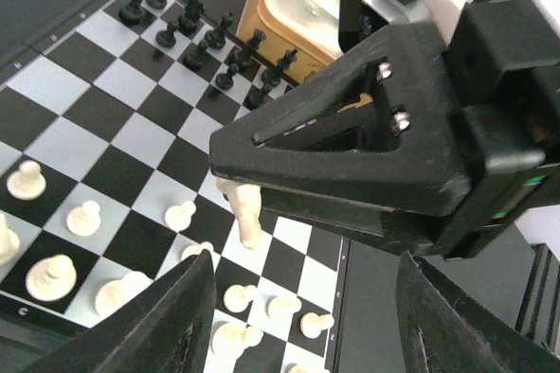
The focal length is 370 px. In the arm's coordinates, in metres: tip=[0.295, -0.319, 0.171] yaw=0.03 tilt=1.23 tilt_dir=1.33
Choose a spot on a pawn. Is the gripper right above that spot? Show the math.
Pawn: at (26, 184)
Where the gripper would land: (138, 357)
Gap right in the picture ~ -0.079 m
Gap up in the picture ~ 0.067 m
Picture right, in the arm's axes = (cos(yaw), sin(yaw)) = (cos(0.03), sin(0.03)) = (1.000, 0.030)
Picture up, in the arm's axes = (-sin(yaw), cos(yaw)) = (-0.030, 1.000)
Move = gap right * picture right + gap up * picture up = -0.079 * (1.000, 0.030) + 0.067 * (-0.030, 1.000) = (-0.081, 0.065) m
New position = tip + move = (0.295, -0.319) + (-0.081, 0.065) = (0.214, -0.254) m
Distance to move = sqrt((-0.081)**2 + 0.065**2) = 0.104 m
Lined up (within 0.02 m)? 0.104 >= 0.02, so no
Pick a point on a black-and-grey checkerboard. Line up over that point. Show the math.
Black-and-grey checkerboard: at (101, 105)
Where the gripper would land: (138, 357)
Gap right in the picture ~ -0.065 m
Gap up in the picture ~ 0.137 m
Picture right, in the arm's axes = (cos(yaw), sin(yaw)) = (cos(0.03), sin(0.03)) = (1.000, 0.030)
Picture up, in the arm's axes = (-sin(yaw), cos(yaw)) = (-0.030, 1.000)
Move = gap right * picture right + gap up * picture up = -0.065 * (1.000, 0.030) + 0.137 * (-0.030, 1.000) = (-0.069, 0.135) m
New position = tip + move = (0.295, -0.319) + (-0.069, 0.135) = (0.226, -0.184) m
Distance to move = sqrt((-0.069)**2 + 0.135**2) = 0.152 m
Lined up before moving (within 0.02 m)? 0.152 >= 0.02, so no
